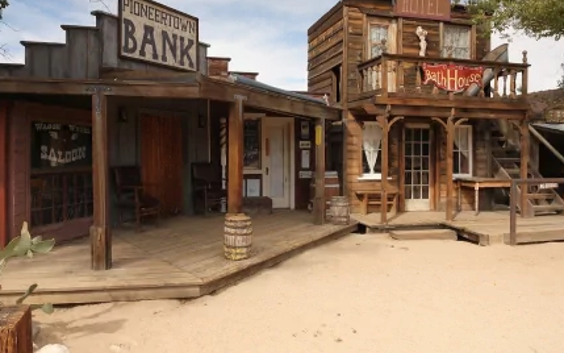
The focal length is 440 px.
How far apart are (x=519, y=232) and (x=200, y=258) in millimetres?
6088

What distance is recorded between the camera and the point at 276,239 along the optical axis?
7.06 m

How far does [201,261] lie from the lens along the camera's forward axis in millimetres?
5555

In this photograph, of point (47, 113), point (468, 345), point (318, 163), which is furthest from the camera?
point (318, 163)

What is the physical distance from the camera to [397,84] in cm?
892

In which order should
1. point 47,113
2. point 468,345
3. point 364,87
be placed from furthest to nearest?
point 364,87 > point 47,113 > point 468,345

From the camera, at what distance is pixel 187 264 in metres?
5.41

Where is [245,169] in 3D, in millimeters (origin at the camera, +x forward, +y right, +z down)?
(10287, -863, -175)

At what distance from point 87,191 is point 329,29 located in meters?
7.30

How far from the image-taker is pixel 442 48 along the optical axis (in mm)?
10747

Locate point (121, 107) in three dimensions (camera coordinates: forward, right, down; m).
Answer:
(7.69, -2.83, -1.22)

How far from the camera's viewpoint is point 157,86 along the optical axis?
4.93m

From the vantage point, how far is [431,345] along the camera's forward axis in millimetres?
3950

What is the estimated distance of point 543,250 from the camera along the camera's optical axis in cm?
780

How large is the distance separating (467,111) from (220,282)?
22.8 ft

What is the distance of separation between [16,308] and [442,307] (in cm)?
449

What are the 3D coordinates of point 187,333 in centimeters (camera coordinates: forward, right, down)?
(404, -86, 143)

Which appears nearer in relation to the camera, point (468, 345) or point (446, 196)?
point (468, 345)

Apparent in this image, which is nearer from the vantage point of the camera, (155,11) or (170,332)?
(170,332)

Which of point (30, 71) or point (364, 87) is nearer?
point (30, 71)

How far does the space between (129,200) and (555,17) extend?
8.47 m

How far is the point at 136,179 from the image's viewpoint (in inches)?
301

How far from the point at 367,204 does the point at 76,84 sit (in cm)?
711
